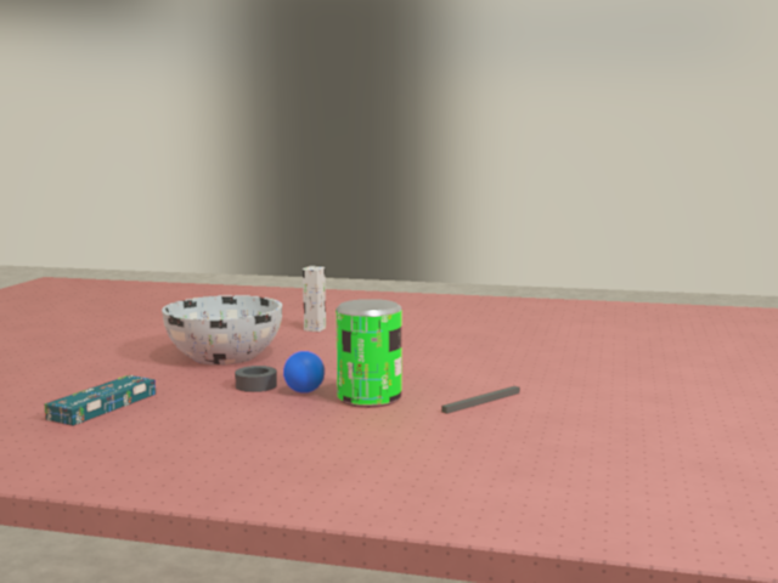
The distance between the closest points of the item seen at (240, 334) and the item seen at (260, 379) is 0.057 meters.
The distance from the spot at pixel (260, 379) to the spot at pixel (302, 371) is 0.059 meters.
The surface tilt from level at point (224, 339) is 71 degrees.
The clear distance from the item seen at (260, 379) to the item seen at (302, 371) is 0.016 meters.
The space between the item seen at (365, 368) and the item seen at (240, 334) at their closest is 0.160 meters.
